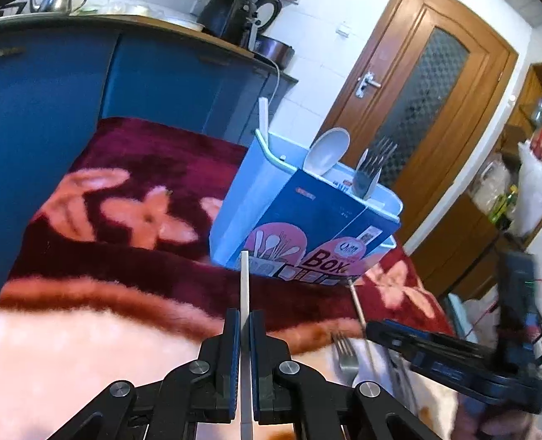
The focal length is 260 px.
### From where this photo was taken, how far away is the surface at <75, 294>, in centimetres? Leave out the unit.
13.4

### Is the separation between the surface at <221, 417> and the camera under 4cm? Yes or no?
no

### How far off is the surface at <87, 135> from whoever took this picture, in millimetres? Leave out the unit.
428

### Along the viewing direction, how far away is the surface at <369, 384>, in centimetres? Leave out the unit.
6.3

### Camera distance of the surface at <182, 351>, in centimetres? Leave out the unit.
14.5

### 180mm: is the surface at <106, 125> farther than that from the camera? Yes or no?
yes

